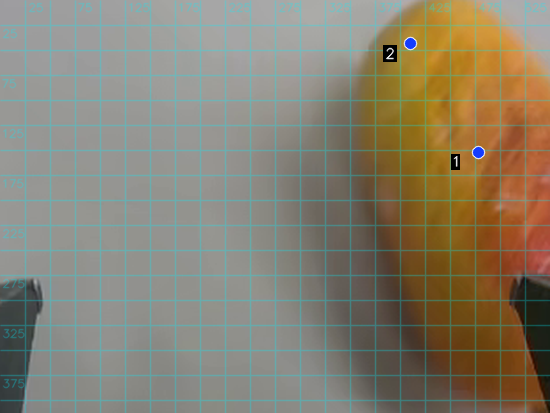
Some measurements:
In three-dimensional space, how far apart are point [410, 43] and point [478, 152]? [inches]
1.5 inches.

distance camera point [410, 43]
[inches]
6.9 inches.

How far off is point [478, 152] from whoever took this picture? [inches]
6.0 inches.

